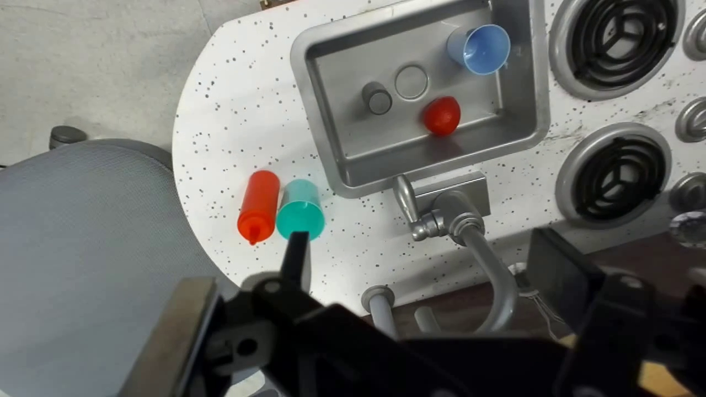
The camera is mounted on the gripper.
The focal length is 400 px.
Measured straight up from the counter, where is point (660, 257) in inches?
1.0 inches

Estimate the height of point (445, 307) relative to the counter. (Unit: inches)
0.7 inches

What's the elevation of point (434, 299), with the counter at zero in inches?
0.0 inches

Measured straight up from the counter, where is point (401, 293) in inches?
0.0 inches

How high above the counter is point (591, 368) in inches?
14.4 inches

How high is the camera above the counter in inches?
16.3 inches

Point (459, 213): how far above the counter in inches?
2.3 inches

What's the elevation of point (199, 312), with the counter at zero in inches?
13.2 inches

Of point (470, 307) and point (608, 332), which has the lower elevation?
point (470, 307)

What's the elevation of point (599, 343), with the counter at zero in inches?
14.1 inches

